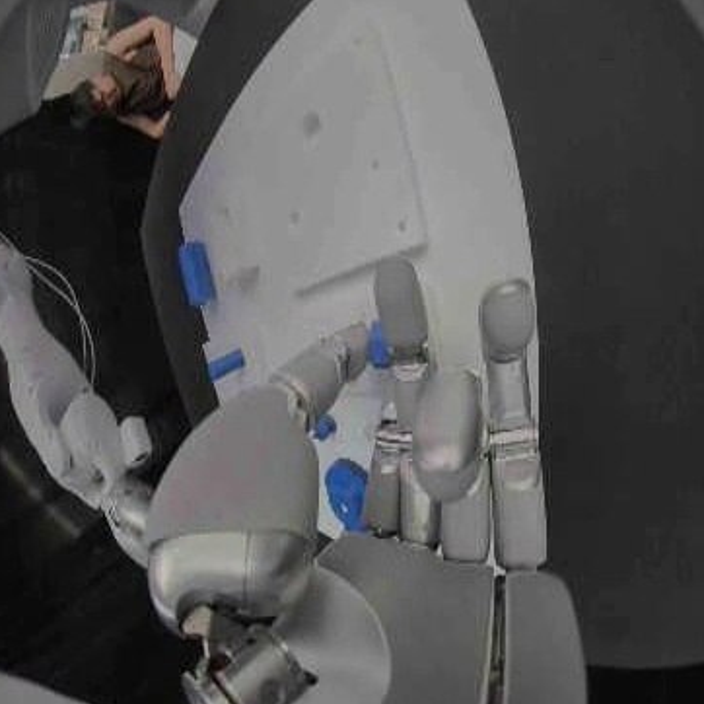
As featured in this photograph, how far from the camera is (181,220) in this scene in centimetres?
31.9

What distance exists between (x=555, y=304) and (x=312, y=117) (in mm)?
166

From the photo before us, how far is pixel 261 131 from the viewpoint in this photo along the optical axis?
181 millimetres

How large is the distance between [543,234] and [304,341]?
0.167 metres

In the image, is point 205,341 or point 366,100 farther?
point 205,341

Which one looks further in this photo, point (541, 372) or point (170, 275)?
point (170, 275)

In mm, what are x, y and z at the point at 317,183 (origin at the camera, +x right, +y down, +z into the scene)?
(-22, -87, 159)

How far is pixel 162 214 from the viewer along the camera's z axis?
1.270ft

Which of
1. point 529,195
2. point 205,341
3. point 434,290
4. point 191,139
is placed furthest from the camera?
point 205,341

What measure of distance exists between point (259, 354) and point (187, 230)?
0.196 metres

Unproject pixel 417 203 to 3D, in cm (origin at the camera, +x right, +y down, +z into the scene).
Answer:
(3.3, -6.1, 12.6)

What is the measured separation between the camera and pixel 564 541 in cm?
12.4

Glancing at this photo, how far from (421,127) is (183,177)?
34.2 centimetres

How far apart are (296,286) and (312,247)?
3.0cm

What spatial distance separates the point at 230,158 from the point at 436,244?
0.207 m

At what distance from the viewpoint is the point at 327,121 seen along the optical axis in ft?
0.470

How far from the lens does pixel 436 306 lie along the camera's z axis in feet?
0.452

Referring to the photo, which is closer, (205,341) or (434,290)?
(434,290)

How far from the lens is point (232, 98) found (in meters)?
0.200

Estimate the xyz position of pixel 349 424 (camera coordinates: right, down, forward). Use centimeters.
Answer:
(-0.2, 4.5, 20.2)

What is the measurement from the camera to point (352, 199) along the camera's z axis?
14.6 centimetres

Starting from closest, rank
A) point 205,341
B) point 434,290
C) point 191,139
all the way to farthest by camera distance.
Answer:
1. point 434,290
2. point 191,139
3. point 205,341

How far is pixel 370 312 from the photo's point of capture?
15.9 centimetres
